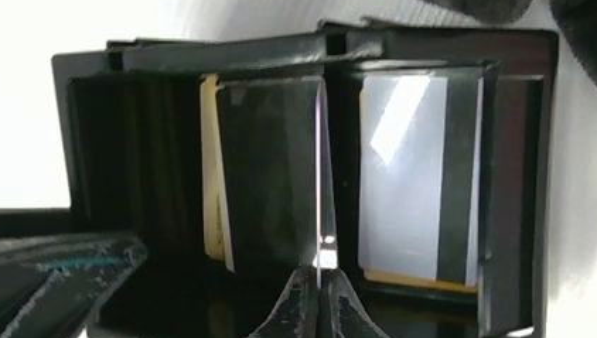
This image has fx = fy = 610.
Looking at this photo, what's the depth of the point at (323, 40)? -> 18.6 centimetres
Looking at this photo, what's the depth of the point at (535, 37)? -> 19.3 centimetres
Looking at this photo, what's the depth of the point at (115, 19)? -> 32.8 centimetres
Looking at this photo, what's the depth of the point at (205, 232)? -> 28.3 centimetres
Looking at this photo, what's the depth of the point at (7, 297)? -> 20.8 centimetres
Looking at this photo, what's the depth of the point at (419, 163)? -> 24.8 centimetres
